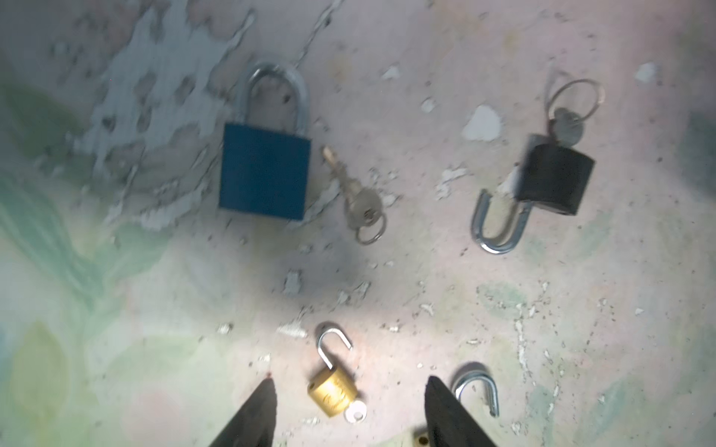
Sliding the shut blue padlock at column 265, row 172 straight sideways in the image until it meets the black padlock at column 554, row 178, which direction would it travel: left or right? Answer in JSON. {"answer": "right"}
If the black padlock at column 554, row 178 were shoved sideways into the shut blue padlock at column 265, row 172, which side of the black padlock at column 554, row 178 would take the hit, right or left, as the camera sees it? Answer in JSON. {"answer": "left"}
